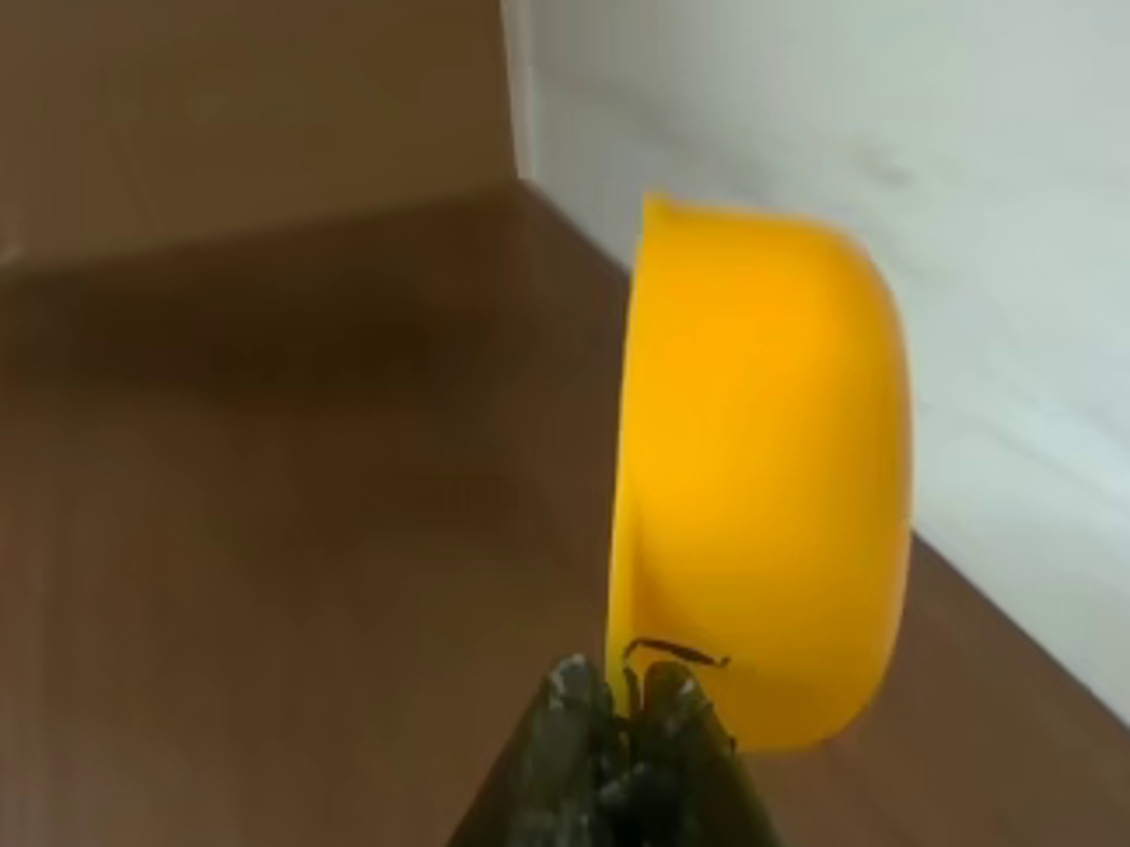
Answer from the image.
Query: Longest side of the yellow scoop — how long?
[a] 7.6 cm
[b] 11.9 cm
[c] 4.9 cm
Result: [c]
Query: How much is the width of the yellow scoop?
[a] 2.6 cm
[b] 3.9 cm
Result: [a]
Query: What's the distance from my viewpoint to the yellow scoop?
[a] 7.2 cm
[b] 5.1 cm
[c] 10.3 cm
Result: [c]
